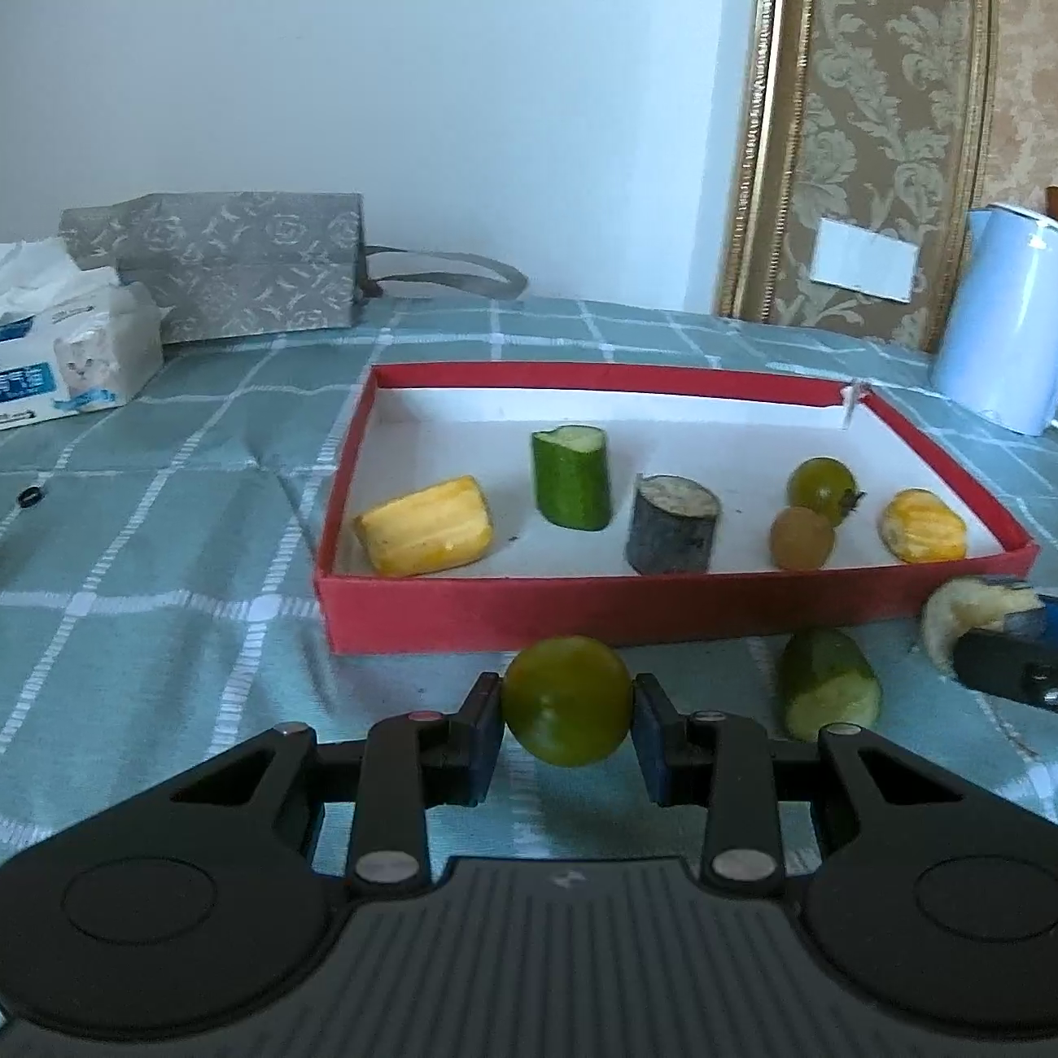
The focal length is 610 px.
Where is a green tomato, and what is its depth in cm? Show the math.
Position in the image: (566, 692)
Opposite edges: (567, 637), (567, 766)
Apparent size = 766 - 637 = 129 px
True size ≈ 3.0 cm
Depth = focal length * true size / apparent size = 610 * 3.0 / 129 = 14.2 cm
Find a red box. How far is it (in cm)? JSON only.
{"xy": [443, 611], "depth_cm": 18.1}
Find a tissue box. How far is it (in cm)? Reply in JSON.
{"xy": [86, 354], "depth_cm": 29.8}
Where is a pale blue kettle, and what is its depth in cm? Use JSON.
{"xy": [1013, 321], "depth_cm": 46.5}
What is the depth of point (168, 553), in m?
0.218
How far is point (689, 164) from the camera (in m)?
0.686
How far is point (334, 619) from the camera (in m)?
0.178
